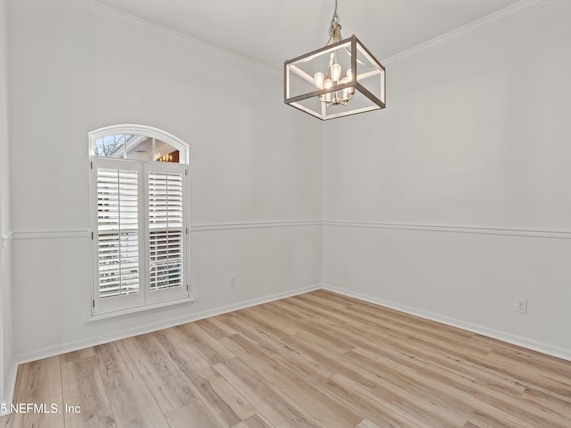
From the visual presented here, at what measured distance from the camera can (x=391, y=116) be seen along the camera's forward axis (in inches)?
159

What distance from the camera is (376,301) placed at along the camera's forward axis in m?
4.23

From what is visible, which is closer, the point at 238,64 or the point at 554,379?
the point at 554,379

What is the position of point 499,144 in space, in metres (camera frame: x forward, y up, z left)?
(3.12, 0.71, -2.18)

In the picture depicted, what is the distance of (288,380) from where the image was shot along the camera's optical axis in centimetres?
239

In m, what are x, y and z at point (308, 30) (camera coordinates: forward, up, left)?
(3.39, 2.01, -0.25)

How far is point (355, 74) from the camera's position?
174 centimetres

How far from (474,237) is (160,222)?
3407mm

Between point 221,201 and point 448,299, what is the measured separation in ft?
9.54

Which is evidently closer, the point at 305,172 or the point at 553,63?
the point at 553,63

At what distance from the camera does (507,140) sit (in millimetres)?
3067

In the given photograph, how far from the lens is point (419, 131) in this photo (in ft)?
12.4

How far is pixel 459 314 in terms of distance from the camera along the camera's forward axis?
342 cm

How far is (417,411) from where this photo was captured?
2.02 m

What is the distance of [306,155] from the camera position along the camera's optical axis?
4.80 m

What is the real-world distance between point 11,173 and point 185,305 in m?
2.03

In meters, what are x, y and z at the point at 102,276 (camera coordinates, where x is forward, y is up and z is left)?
(3.05, -0.60, 1.77)

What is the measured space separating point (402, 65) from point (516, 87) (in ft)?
4.49

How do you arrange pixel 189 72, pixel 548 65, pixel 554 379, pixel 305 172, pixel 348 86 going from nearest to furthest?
pixel 348 86 < pixel 554 379 < pixel 548 65 < pixel 189 72 < pixel 305 172

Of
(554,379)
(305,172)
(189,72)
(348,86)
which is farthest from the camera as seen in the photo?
(305,172)

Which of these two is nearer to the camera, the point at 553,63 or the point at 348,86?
the point at 348,86

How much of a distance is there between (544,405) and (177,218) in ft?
11.6

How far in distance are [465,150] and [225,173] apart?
2.79 metres
